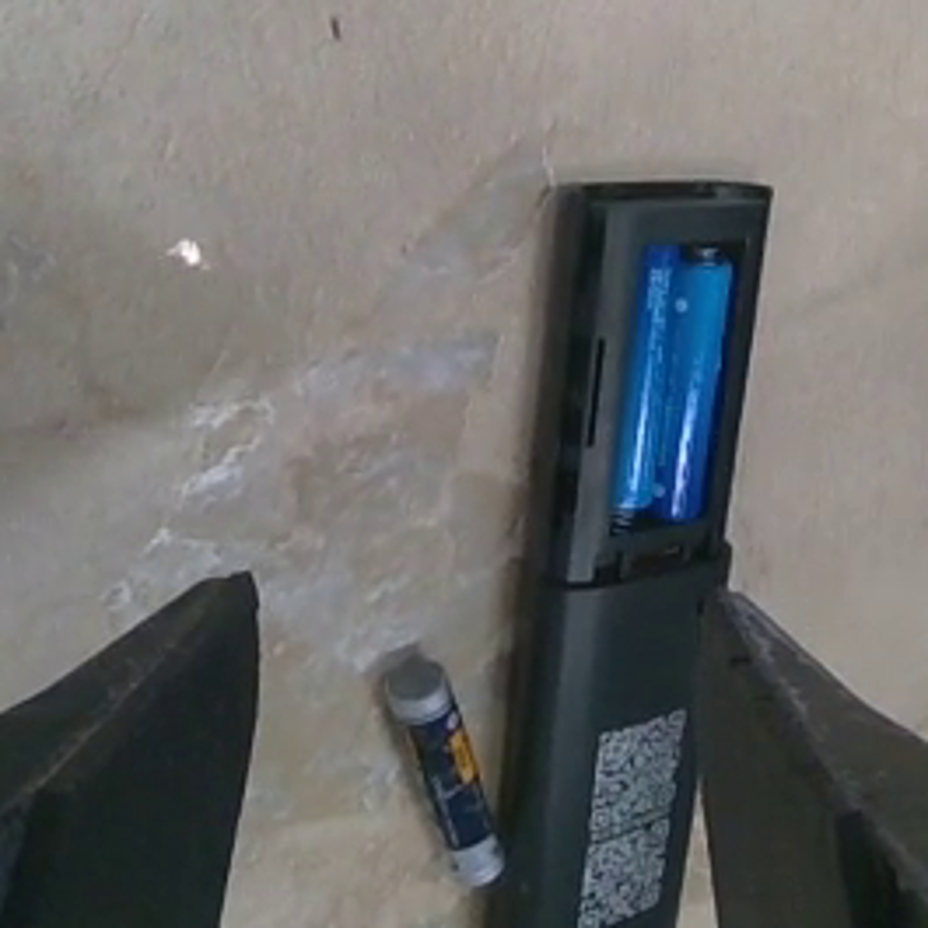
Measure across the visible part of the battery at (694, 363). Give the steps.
Physical size: about 4.4 cm
Edges: (677, 521), (707, 249)
Size in pixels = sqrt((707 - 677)^2 + (521 - 249)^2) = 274 px
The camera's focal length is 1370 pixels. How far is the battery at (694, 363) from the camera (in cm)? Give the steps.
Depth = focal length * physical size / size in pixels = 1370 * 4.4 / 274 = 22.0 cm
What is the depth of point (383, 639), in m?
0.209
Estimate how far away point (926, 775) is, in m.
0.093
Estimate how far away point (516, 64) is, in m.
0.192
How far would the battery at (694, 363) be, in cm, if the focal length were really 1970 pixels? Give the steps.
Depth = focal length * physical size / size in pixels = 1970 * 4.4 / 274 = 31.6 cm
